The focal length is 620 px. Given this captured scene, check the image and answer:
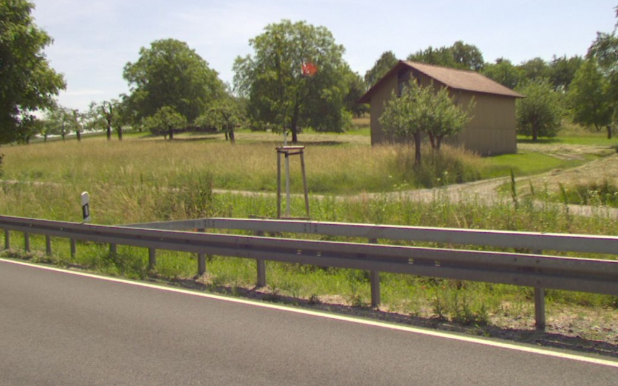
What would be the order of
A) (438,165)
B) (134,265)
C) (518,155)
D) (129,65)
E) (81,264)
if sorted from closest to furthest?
(134,265)
(81,264)
(438,165)
(518,155)
(129,65)

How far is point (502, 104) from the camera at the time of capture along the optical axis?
47.3 metres

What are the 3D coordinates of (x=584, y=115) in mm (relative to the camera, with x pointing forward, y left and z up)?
(78890, -34524, 9519)

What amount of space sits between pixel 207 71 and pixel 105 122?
14550 mm

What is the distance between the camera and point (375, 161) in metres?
26.1

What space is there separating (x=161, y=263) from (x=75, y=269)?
5.85 ft

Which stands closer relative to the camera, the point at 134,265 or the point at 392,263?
the point at 392,263

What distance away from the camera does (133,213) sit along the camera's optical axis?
13.6 m

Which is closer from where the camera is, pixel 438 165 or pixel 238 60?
pixel 438 165

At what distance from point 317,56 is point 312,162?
117 feet

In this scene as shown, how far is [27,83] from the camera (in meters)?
25.7

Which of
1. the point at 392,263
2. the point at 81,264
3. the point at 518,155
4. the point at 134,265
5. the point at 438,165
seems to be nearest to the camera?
the point at 392,263

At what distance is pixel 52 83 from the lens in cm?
2619

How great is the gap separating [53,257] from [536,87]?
6362 cm

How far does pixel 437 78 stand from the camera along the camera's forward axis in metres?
42.8

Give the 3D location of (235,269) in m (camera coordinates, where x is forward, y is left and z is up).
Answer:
(10.66, 1.25, -1.27)

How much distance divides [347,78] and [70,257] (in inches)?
2098

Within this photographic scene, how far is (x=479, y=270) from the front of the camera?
6.38 metres

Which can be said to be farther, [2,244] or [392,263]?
[2,244]

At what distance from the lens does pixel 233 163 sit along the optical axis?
34.6 metres

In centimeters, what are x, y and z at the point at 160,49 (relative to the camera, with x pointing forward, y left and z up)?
(7561, 1833, 1725)

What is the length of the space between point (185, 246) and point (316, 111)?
51.3 m

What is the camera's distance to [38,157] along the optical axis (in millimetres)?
51384
